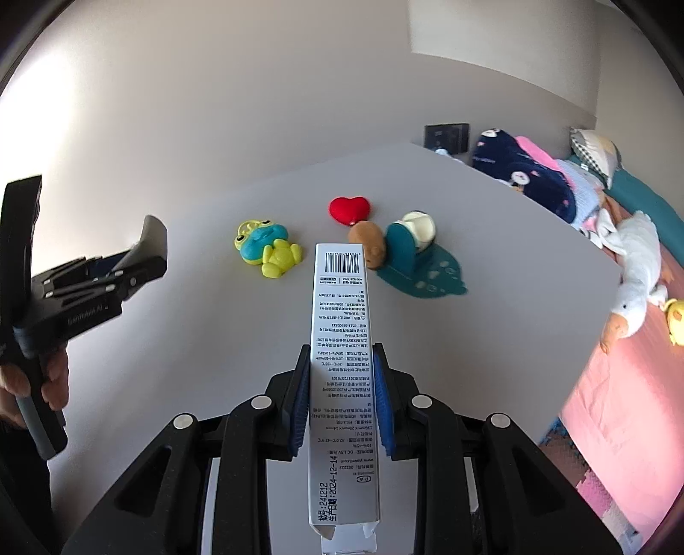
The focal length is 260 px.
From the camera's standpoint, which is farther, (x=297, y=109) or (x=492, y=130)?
(x=492, y=130)

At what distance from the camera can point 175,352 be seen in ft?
0.643

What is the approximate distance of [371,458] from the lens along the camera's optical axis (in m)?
0.085

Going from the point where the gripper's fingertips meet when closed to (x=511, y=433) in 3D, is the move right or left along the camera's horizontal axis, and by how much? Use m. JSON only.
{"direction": "right", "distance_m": 0.049}

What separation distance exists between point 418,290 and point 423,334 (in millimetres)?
45

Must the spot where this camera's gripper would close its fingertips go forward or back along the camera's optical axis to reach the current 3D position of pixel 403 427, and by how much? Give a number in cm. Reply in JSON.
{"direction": "back", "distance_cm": 5.9}

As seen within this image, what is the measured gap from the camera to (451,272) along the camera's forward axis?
0.233 meters

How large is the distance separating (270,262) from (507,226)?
0.932 feet

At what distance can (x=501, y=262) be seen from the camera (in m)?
0.237

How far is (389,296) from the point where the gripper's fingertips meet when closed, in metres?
0.104

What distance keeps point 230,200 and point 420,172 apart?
12.34 inches

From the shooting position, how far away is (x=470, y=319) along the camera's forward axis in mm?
197

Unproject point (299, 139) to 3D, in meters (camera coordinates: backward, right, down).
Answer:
(-0.395, -0.073, -0.254)

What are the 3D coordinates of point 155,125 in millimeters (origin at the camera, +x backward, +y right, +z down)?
(-252, -272, -236)

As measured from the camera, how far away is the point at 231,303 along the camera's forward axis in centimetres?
23.1

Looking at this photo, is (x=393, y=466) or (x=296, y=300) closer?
(x=393, y=466)

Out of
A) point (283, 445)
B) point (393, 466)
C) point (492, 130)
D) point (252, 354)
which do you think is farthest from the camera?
point (492, 130)

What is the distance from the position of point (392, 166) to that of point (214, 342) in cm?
38.1

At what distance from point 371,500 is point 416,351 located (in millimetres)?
122

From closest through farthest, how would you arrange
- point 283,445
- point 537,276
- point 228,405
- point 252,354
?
1. point 283,445
2. point 228,405
3. point 252,354
4. point 537,276

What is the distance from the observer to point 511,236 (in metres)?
0.264

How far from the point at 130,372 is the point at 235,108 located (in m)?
0.378

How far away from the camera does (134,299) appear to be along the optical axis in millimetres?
248

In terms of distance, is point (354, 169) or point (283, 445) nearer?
point (283, 445)

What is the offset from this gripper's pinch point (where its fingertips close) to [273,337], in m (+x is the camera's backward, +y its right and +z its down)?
(-0.073, -0.056, 0.003)

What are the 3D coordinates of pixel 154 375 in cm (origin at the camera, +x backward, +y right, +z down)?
(-18.0, -16.8, 7.8)

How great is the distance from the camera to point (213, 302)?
0.233 m
